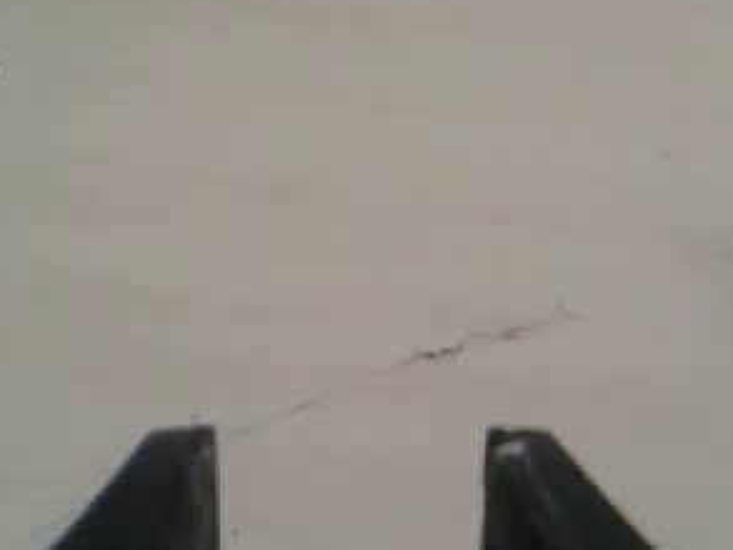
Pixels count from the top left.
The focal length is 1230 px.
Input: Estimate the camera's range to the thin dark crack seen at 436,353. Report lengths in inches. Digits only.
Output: 15.3
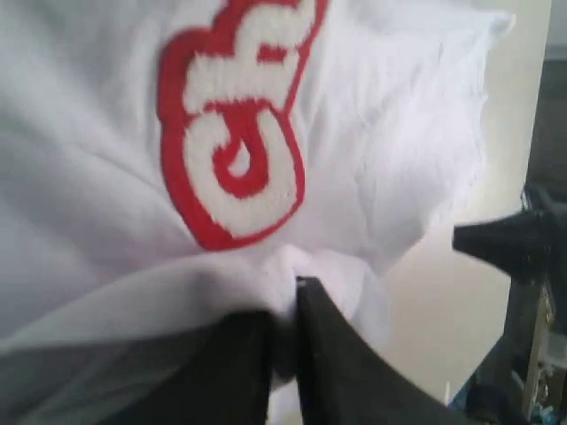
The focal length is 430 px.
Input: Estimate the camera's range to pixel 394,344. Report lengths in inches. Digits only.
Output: 17.4
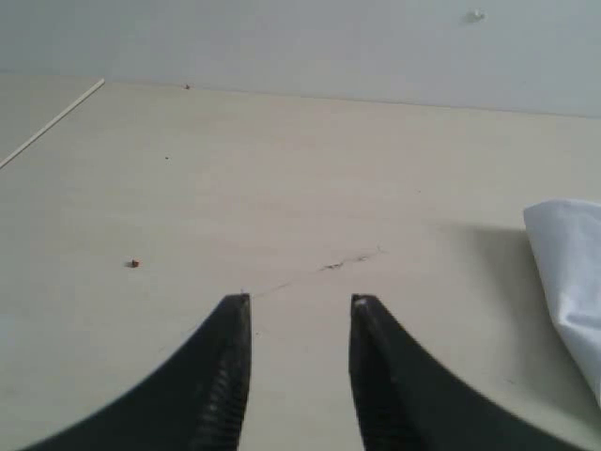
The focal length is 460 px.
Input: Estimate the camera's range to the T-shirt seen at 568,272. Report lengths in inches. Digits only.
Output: 13.9
